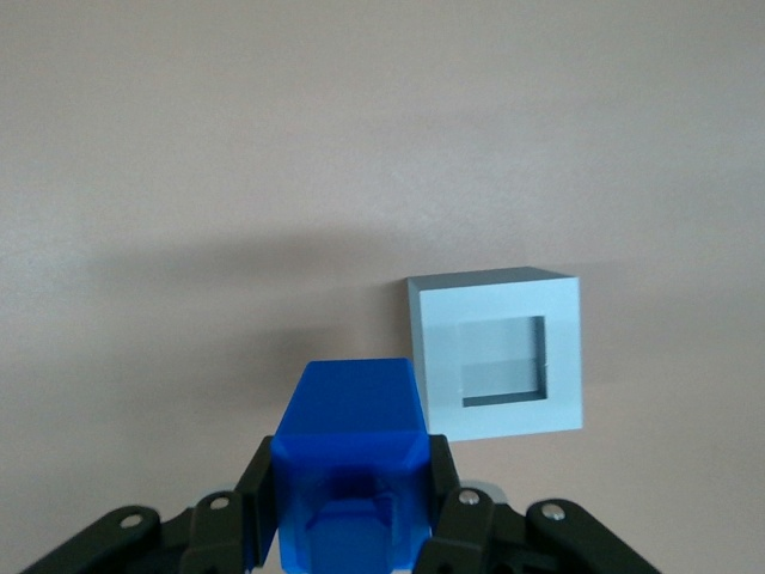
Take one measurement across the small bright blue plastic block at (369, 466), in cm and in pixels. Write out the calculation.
Real size: about 4.4 cm
Edge pixels: (274, 466), (428, 466)
Apparent size = 428 - 274 = 154 px
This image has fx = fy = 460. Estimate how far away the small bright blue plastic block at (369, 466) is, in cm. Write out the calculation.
Distance from the camera = focal length * real size / apparent size = 460 * 4.4 / 154 = 13.1 cm
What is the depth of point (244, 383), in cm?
33.9
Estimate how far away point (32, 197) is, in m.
0.32
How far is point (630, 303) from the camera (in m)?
0.34
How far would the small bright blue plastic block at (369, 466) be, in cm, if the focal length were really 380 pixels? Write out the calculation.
Distance from the camera = focal length * real size / apparent size = 380 * 4.4 / 154 = 10.9 cm
